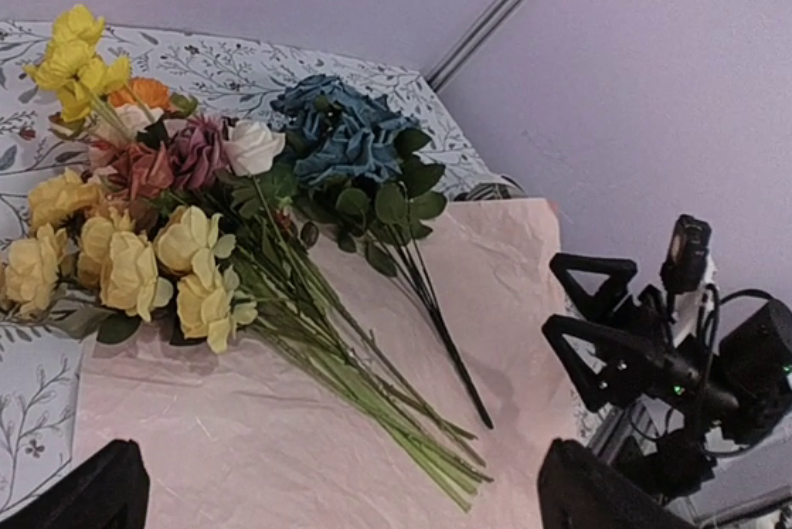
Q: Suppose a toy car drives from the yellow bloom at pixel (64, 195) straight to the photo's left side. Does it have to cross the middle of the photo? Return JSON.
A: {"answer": "no"}
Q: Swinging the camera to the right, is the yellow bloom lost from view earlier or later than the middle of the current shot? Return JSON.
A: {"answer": "earlier"}
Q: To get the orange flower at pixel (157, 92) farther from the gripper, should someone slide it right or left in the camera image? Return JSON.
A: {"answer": "left"}
